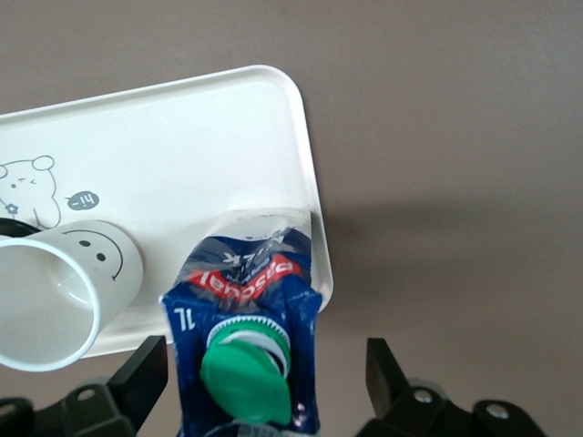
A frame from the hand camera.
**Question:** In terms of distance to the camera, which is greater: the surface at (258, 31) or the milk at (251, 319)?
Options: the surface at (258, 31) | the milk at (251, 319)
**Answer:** the surface at (258, 31)

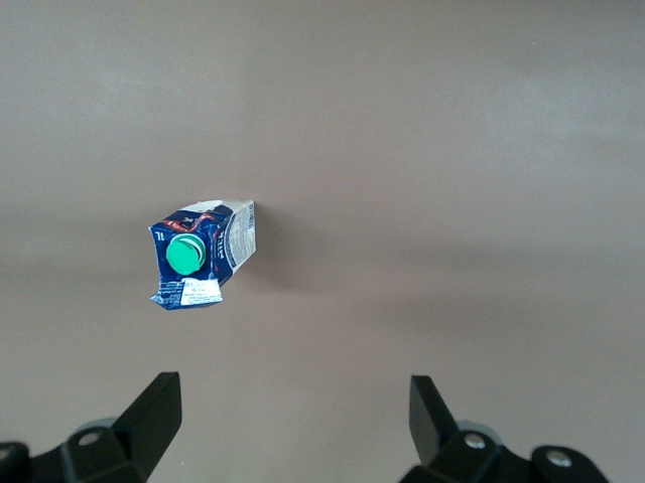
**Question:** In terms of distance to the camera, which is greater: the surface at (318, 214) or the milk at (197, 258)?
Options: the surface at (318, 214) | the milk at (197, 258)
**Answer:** the surface at (318, 214)

